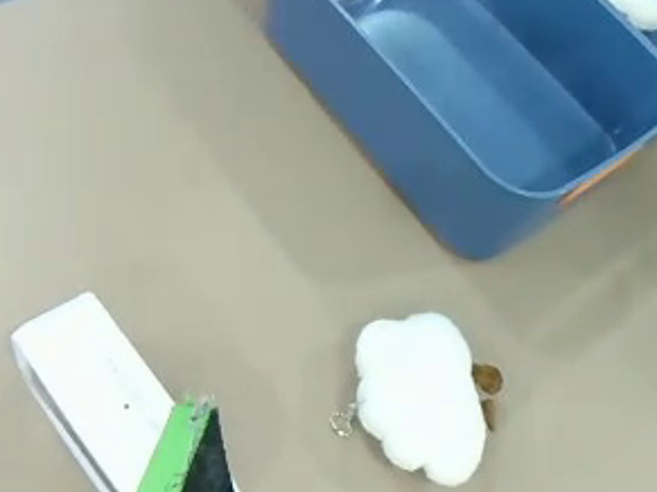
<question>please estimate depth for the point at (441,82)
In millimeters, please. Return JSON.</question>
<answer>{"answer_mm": 605}</answer>
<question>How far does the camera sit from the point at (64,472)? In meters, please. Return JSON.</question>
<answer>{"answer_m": 0.42}</answer>
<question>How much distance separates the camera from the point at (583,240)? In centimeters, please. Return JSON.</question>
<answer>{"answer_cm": 57}</answer>
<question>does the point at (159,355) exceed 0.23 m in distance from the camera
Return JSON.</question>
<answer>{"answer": true}</answer>
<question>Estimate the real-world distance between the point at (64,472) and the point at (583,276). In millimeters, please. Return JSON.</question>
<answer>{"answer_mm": 364}</answer>
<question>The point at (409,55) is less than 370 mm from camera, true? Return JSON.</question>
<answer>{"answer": false}</answer>
